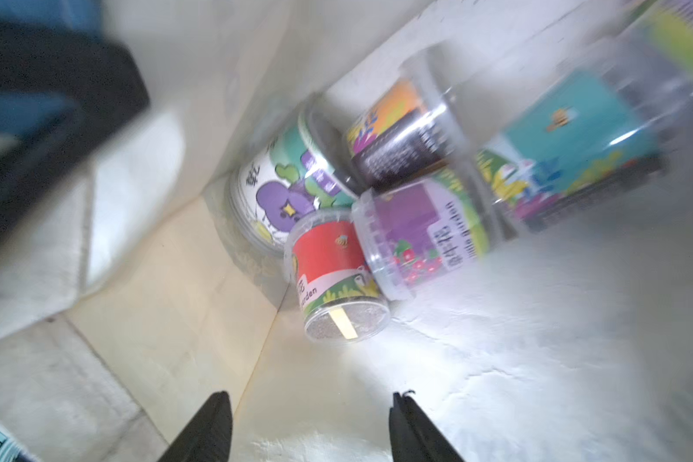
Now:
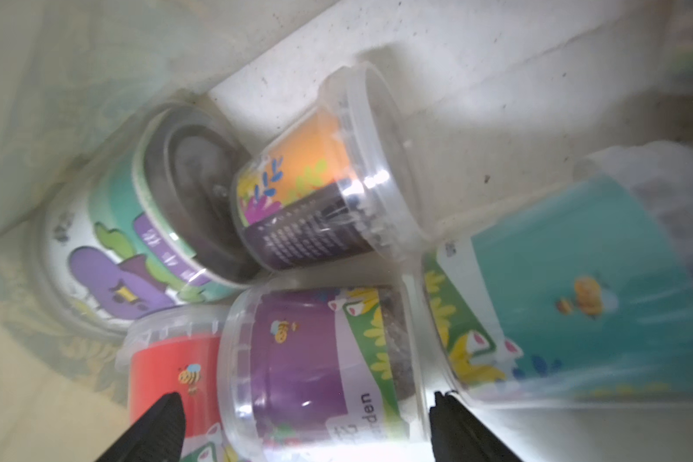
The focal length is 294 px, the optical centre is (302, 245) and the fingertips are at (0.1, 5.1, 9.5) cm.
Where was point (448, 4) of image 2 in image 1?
[476, 14]
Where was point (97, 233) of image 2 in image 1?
[277, 171]
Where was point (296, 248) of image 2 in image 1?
[385, 164]
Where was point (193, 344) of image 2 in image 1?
[340, 225]
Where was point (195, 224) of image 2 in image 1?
[330, 157]
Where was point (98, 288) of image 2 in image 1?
[272, 209]
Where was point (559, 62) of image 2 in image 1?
[557, 31]
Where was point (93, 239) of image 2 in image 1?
[274, 175]
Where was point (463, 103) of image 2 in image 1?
[492, 72]
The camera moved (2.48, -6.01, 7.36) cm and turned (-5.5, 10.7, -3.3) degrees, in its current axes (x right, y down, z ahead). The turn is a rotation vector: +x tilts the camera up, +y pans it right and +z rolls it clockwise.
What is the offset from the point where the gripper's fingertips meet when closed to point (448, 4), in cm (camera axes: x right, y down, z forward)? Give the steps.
In image 1: (476, 14)
Lens distortion: small, but non-square pixels can throw off triangulation
Depth by eye: about 11.4 cm
Right of the camera: about 5.6 cm
Down from the camera: about -8.8 cm
From the fingertips = (right, down, depth) - fingertips = (5.6, -8.8, 11.4) - (0.1, 5.1, 9.5) = (5.5, -13.9, 1.9) cm
Would the fingertips close on that exact spot? no
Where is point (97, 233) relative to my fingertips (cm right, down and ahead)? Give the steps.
In image 1: (277, 171)
Lens distortion: small
Without the rotation = (277, 171) rotated by (5.5, -10.7, 3.3) degrees = (224, 134)
Disparity in x = 224 - 97 = 127 px
Pixels from centre = 224 - 302 = -78 px
Depth = (focal length * move right - pixels from centre * move ahead) / disparity = (294 * 2.48 - (-78) * 7.36) / 127 = (729.12 - (-574.08)) / 127 = 1303.2 / 127 = 10.3 cm
Right of the camera = (x - centre x) * depth / focal length = (97 - 302) * 10.3 / 294 = -7.2 cm
Down from the camera = (y - centre y) * depth / focal length = (233 - 245) * 10.3 / 294 = -0.4 cm
From the fingertips = (right, down, depth) - fingertips = (-7.2, -0.4, 10.3) - (0.1, 5.1, 9.5) = (-7.3, -5.5, 0.8) cm
Would the fingertips close on that exact spot? no
